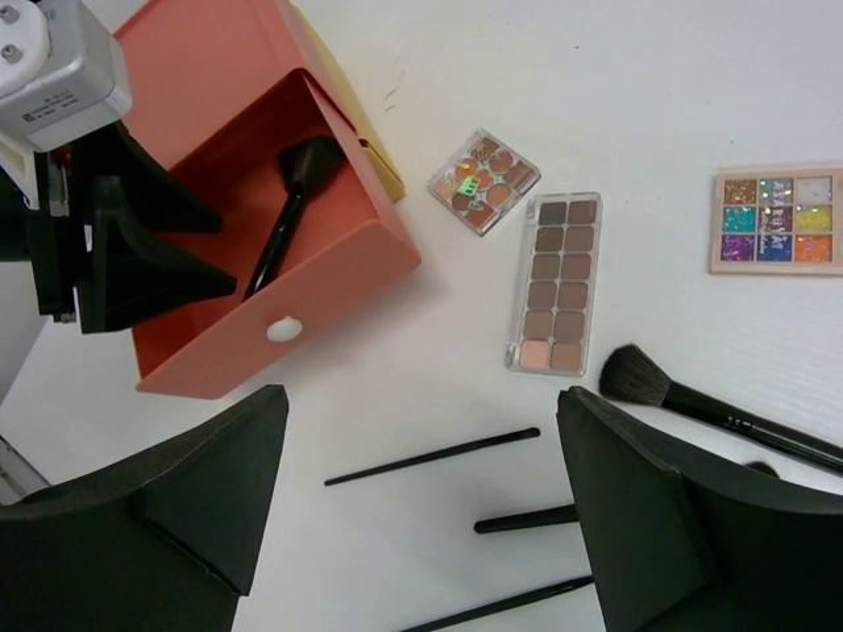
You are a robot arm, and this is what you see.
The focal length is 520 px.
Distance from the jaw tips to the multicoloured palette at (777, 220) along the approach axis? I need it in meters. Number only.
0.167
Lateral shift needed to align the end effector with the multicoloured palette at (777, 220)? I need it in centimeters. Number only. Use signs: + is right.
+21.5
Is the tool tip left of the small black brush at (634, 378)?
Yes.
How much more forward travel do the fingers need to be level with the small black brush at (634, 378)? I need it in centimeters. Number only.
9.6
